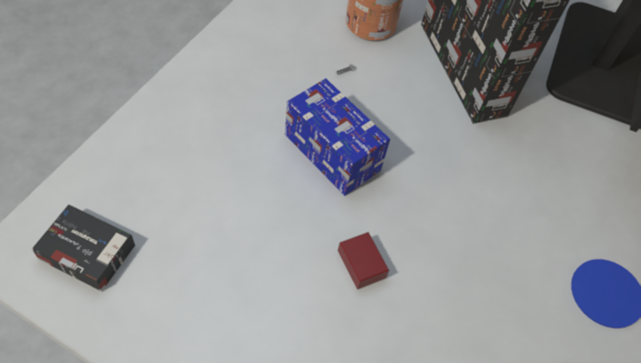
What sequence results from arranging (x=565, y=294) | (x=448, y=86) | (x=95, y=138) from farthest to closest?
1. (x=448, y=86)
2. (x=95, y=138)
3. (x=565, y=294)

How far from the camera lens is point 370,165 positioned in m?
0.80

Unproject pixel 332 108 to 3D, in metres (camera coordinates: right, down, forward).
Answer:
(0.014, -0.090, 0.798)

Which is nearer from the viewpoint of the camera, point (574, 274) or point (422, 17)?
point (574, 274)

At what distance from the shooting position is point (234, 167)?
824mm

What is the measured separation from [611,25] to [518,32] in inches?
10.44

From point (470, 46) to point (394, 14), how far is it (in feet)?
0.43

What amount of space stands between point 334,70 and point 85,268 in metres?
0.44

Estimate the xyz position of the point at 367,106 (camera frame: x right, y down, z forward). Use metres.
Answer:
(0.066, -0.104, 0.898)

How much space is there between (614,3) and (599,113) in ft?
0.83

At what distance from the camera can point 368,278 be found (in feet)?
2.40

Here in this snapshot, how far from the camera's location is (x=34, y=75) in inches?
70.80

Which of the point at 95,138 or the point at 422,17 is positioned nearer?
the point at 95,138

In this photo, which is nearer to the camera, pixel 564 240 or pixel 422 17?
pixel 564 240

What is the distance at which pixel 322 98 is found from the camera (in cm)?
80.5

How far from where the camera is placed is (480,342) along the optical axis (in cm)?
72.6

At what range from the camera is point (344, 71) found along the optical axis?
0.92 meters

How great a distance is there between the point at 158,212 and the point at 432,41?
476mm

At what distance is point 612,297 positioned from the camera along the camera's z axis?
0.77 meters

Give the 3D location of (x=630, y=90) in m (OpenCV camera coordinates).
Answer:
(0.452, -0.133, 0.944)

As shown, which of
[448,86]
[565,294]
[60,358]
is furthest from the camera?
[60,358]

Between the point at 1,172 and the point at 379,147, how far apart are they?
1215 mm

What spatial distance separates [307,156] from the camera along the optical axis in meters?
0.84
